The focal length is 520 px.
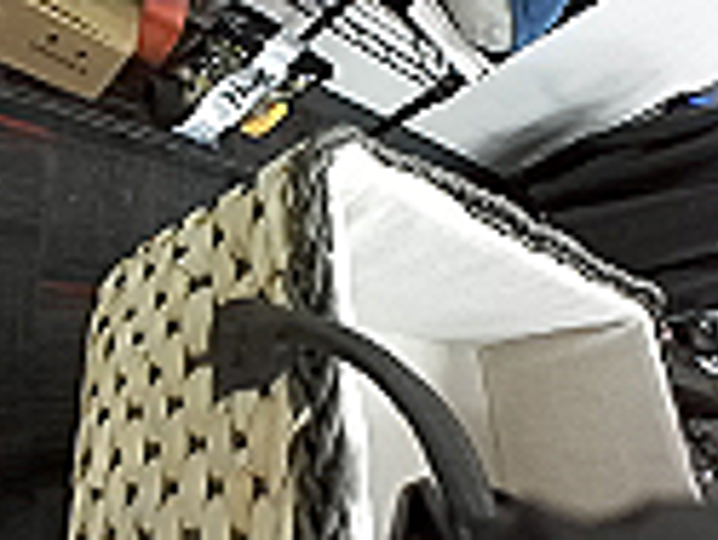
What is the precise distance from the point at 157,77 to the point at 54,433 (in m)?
0.603

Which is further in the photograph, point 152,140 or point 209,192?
point 209,192

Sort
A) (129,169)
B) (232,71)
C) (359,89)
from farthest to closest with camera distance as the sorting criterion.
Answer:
(359,89) > (129,169) > (232,71)

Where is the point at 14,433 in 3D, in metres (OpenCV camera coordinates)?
(-0.536, 0.255, 0.780)

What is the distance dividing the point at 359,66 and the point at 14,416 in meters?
1.158

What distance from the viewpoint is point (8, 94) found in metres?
0.751

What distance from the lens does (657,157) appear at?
1.463 metres

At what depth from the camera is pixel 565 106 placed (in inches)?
67.83

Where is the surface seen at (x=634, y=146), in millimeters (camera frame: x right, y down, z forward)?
(805, -360, 1525)

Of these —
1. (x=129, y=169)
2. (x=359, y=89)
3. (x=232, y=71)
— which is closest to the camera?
(x=232, y=71)

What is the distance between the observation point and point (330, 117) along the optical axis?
5.173 feet

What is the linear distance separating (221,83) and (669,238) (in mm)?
1192

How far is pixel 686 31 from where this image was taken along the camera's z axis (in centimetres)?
144.6

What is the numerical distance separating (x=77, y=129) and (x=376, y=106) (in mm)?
889

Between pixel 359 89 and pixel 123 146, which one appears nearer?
pixel 123 146

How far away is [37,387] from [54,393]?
28 mm

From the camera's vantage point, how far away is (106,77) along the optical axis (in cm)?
76.9

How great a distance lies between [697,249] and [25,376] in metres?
1.512

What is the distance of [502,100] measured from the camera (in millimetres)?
1660

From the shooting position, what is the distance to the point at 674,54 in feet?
5.029

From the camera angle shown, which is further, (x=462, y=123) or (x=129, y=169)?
(x=462, y=123)

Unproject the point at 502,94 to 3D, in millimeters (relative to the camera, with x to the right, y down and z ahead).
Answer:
(449, -548, 1634)

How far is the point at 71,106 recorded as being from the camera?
0.808 m
